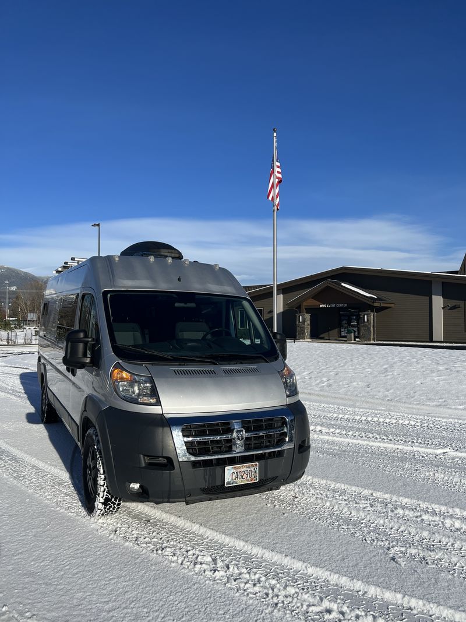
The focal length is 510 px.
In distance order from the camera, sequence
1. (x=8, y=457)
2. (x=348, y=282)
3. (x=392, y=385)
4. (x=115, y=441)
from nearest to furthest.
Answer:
1. (x=115, y=441)
2. (x=8, y=457)
3. (x=392, y=385)
4. (x=348, y=282)

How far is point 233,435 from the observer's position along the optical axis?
13.2 feet

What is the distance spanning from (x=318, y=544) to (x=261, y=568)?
58 centimetres

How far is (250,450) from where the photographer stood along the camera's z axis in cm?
406

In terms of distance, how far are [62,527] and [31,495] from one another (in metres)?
0.89

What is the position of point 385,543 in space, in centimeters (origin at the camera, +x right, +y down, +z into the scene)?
(117, 178, 392)

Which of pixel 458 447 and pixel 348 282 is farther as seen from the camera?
pixel 348 282

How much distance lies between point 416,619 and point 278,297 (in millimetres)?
34959

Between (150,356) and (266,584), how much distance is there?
6.50 feet

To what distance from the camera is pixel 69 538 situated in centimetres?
401

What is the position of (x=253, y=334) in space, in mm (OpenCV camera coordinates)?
(207, 240, 5262)

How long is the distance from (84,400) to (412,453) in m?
4.16

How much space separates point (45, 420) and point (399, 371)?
983 cm

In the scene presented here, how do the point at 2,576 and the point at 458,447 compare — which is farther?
the point at 458,447

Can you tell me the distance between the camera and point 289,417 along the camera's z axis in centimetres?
430

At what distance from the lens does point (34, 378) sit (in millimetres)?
14625

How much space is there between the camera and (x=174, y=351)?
463 centimetres

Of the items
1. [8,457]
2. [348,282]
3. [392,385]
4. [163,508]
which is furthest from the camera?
[348,282]

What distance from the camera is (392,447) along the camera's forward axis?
267 inches

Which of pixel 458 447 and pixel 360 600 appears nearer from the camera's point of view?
pixel 360 600

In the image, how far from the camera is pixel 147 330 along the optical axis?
190 inches

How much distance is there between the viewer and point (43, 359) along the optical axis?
840 centimetres

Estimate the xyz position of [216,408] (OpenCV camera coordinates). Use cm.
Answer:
(-13, 78, 405)
